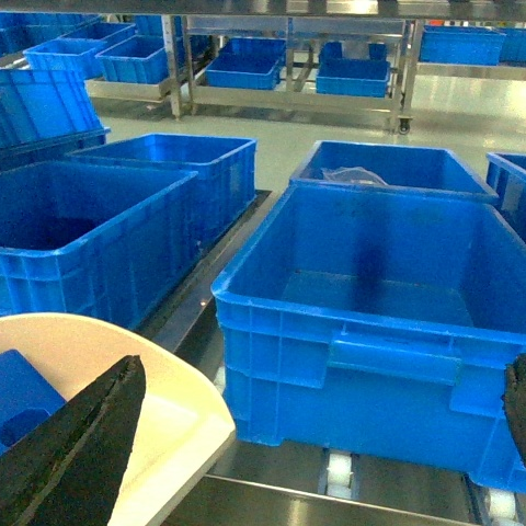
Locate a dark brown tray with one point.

No dark brown tray in view

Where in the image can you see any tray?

(157, 423)

